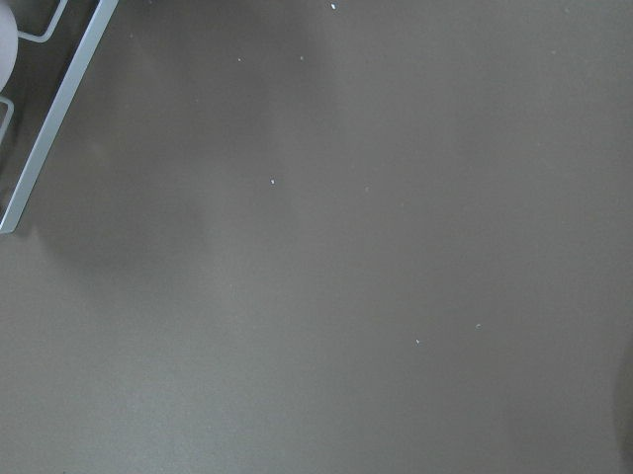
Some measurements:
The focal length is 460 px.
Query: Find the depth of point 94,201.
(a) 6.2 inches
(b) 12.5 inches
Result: b
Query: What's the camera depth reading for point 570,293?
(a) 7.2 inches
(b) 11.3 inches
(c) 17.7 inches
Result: b
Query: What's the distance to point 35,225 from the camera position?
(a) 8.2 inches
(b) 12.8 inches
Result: b
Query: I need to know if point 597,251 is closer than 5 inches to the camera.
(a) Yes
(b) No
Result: b
